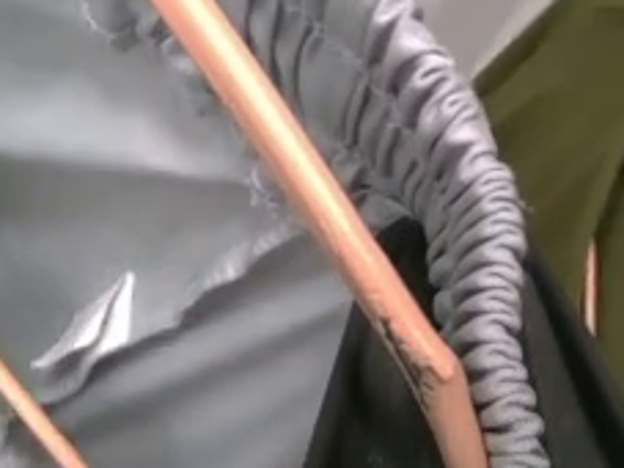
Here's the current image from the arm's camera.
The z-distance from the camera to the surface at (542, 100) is 53.8 centimetres.
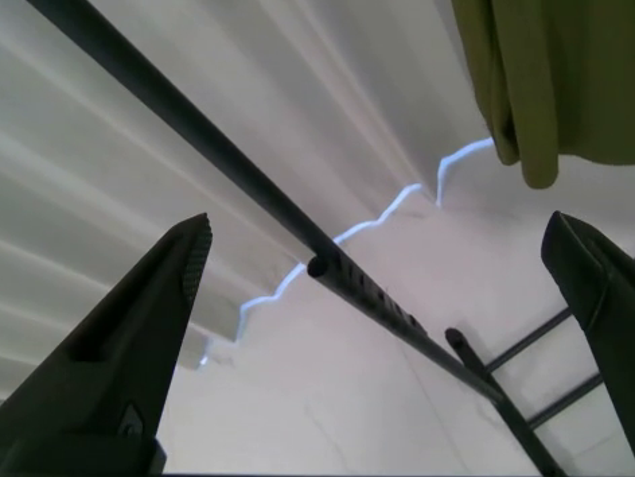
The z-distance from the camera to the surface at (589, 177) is 108.0 centimetres.
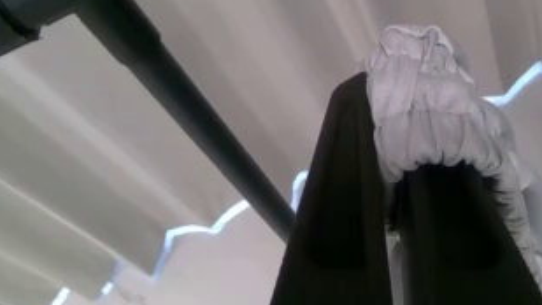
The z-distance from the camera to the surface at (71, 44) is 105.3 centimetres.
